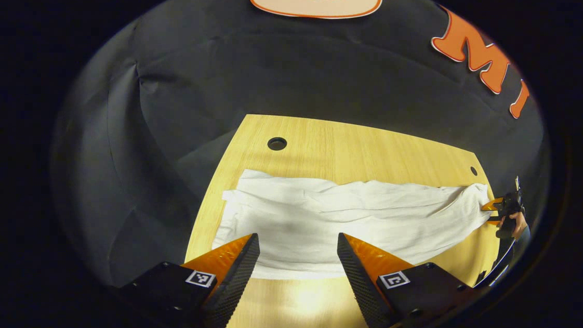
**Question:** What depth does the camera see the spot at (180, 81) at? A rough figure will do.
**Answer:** 37 centimetres.

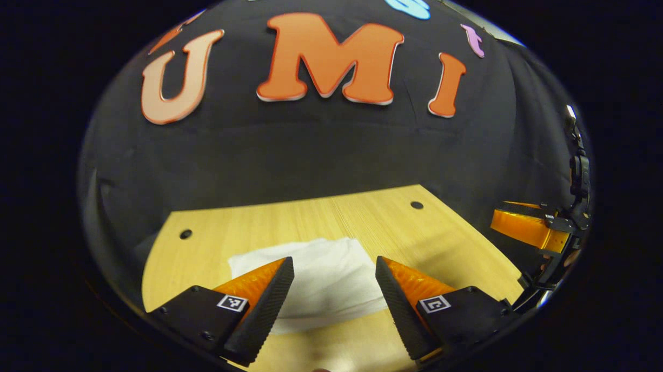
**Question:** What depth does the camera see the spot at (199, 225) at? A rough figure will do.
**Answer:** 45 centimetres.

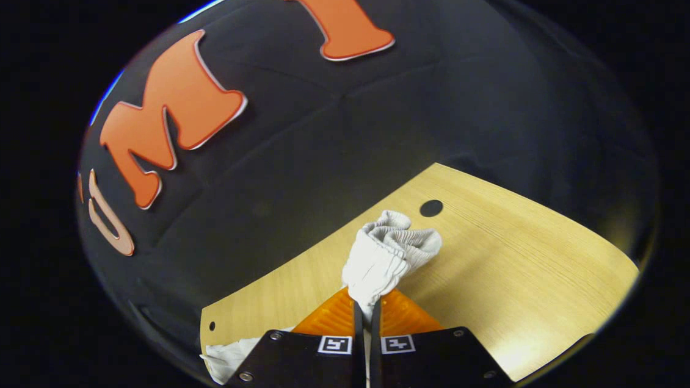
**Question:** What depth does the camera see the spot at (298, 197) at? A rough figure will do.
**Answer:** 45 centimetres.

